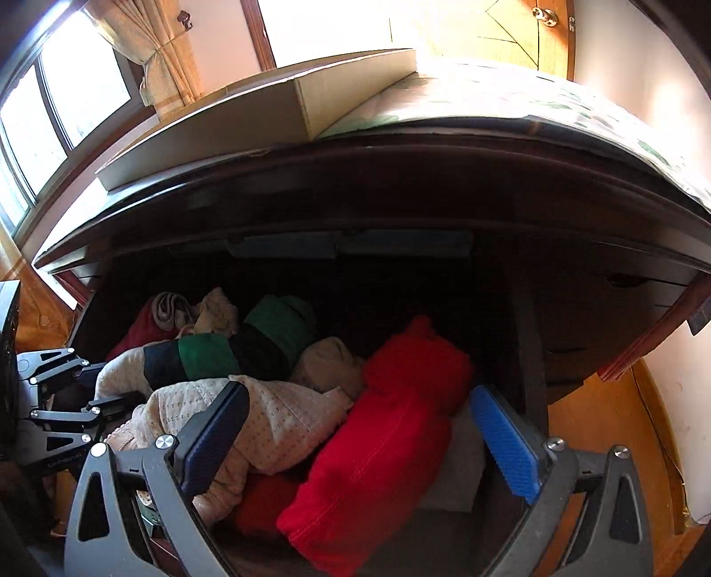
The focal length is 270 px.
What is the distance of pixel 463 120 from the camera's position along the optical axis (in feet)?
0.27

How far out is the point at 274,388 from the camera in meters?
0.14

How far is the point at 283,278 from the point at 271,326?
0.08 m

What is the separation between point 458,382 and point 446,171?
0.10 m

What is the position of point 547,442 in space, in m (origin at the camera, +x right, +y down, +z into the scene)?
(0.057, 0.042, 0.062)

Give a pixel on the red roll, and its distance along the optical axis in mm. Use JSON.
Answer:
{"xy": [386, 439], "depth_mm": 112}

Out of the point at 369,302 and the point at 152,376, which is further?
the point at 369,302

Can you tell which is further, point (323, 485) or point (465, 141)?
point (323, 485)

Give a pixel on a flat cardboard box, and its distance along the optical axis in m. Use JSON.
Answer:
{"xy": [249, 119], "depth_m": 0.077}

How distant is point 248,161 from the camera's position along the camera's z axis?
92mm

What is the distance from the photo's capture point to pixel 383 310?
205 mm

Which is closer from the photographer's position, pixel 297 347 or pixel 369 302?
pixel 297 347

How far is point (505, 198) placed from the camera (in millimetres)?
84

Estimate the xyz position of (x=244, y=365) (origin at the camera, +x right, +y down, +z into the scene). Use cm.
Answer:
(-6.9, 3.5, 15.0)

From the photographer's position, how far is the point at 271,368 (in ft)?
0.51

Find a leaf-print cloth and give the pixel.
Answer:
(555, 111)

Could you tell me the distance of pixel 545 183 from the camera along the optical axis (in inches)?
2.93

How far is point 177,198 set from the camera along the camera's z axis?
0.336 feet

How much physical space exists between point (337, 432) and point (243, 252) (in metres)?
0.20

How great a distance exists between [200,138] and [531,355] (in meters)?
0.18
